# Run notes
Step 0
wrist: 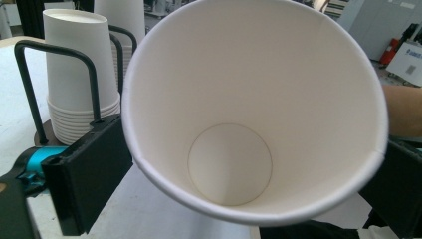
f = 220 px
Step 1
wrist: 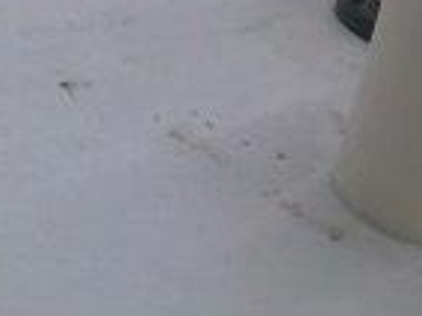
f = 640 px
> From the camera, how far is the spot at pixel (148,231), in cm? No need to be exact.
19
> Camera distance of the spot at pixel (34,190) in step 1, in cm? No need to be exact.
20
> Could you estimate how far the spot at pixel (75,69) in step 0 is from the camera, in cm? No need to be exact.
21
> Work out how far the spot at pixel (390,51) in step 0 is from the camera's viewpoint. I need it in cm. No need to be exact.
373
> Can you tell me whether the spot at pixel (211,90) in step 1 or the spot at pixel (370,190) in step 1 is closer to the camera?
spot at pixel (370,190) in step 1
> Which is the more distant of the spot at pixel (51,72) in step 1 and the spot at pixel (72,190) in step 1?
spot at pixel (51,72) in step 1
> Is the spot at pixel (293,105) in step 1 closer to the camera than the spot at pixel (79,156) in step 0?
no
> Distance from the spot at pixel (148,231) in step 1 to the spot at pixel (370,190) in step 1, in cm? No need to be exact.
8
